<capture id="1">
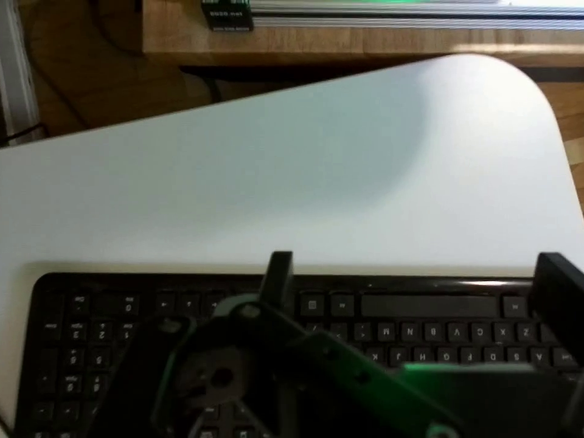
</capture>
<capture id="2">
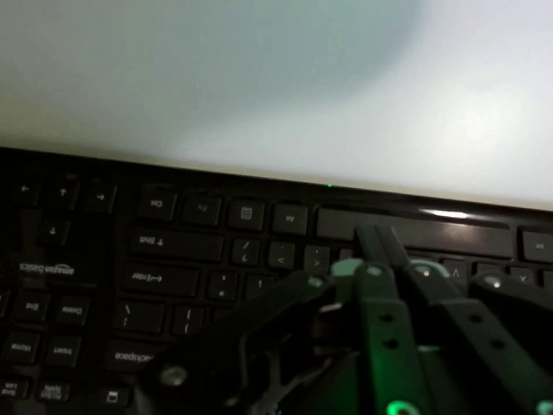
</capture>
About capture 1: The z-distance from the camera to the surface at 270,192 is 37.9 cm.
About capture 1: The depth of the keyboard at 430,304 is 35.1 cm.
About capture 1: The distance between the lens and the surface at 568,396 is 7.6 cm.
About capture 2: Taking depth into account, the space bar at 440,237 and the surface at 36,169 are 22.2 cm apart.
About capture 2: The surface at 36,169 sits 23.1 cm from the camera.
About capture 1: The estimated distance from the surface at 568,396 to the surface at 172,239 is 33.6 cm.
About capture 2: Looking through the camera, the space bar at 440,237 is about 23.0 cm away.
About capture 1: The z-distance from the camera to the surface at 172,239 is 37.7 cm.
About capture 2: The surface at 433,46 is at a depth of 27.5 cm.
